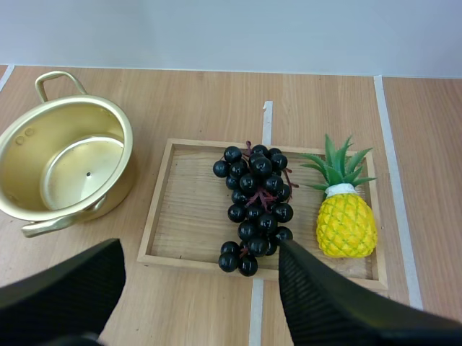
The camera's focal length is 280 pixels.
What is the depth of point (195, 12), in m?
0.365
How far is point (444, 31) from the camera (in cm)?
35.4
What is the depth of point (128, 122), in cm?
32.8
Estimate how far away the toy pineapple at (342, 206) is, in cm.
28.3
